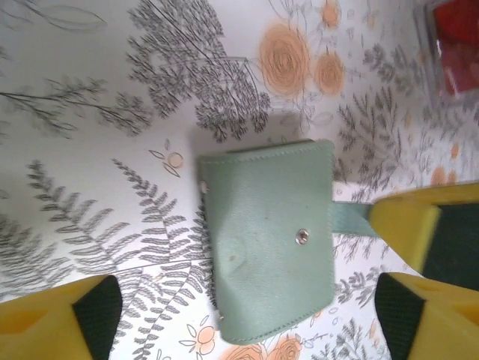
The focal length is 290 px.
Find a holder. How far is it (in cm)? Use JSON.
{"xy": [269, 232], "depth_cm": 15.5}
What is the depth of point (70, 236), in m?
0.118
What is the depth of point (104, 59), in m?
0.118
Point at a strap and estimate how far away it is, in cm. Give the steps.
Position in the image: (349, 217)
Endpoints: (353, 235), (355, 202)
Size in the image = √((355 - 353)² + (235 - 202)²) = 33 px
Real size ≈ 2.2 cm
Distance from the camera = focal length · real size / size in the image = 290 · 2.2 / 33 = 19.3 cm
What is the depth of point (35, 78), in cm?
10.5
